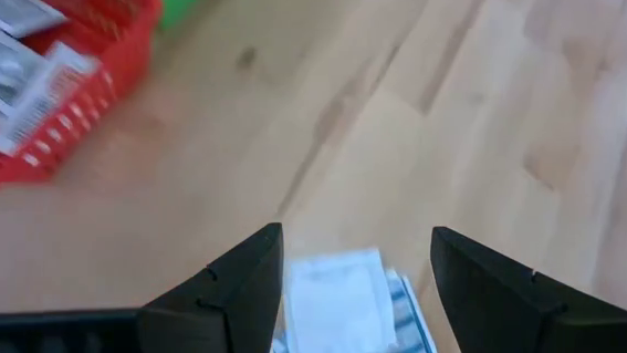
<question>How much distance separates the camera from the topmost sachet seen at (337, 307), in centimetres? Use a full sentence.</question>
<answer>The topmost sachet seen at (337, 307) has a depth from the camera of 23.2 cm.</answer>
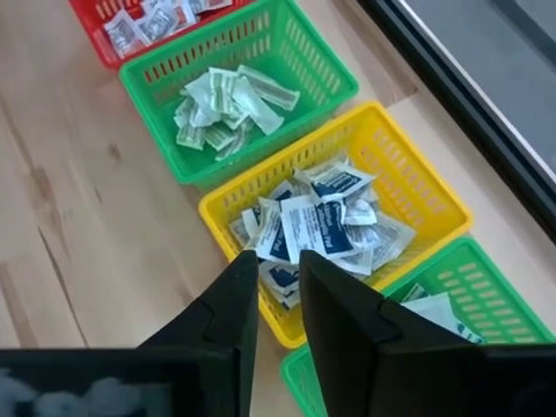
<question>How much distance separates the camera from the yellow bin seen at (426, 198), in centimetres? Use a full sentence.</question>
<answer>The yellow bin seen at (426, 198) has a depth from the camera of 28.2 cm.</answer>
